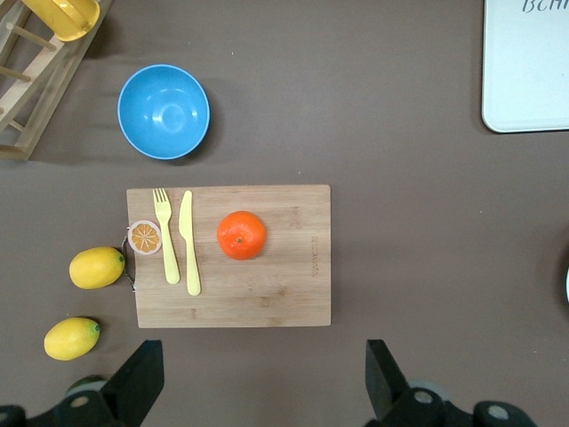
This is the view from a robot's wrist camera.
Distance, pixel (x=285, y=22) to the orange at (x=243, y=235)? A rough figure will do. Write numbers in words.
Thirty-four centimetres.
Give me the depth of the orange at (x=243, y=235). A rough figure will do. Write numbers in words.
Fifty-one centimetres.
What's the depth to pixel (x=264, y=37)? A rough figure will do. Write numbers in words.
Fifty-three centimetres.
